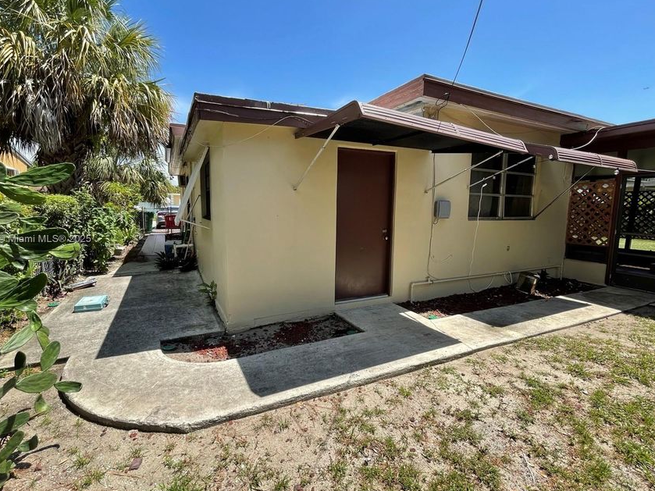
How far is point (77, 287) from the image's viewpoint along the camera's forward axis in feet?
21.1

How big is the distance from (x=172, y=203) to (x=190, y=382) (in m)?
43.7

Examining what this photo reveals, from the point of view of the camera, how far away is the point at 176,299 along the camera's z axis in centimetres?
587

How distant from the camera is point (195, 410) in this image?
8.86 ft

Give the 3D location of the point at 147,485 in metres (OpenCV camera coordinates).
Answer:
(-1.23, 1.63, 2.07)

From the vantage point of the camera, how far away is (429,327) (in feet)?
15.3

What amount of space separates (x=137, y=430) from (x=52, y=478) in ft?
1.82

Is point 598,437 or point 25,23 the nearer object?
point 598,437

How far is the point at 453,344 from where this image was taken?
4.08 m

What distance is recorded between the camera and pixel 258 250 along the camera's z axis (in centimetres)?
437

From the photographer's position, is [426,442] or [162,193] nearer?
[426,442]

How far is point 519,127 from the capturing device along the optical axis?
22.3 ft

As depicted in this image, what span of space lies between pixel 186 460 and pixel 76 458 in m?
0.82

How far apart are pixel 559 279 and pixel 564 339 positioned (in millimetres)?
4165

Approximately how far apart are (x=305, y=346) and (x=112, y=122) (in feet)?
25.8

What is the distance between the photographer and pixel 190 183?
18.2ft

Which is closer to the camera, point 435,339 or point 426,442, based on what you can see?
point 426,442

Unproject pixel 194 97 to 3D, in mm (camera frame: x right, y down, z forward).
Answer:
(-1646, -1824, 3680)

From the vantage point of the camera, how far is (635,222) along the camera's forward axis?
8162 millimetres

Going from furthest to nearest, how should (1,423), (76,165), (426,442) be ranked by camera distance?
(76,165) → (426,442) → (1,423)

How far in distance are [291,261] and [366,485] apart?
2.96m

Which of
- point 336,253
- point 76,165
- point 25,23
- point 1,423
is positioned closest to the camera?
point 1,423

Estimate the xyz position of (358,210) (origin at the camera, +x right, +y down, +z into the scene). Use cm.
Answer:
(51, -60, 518)
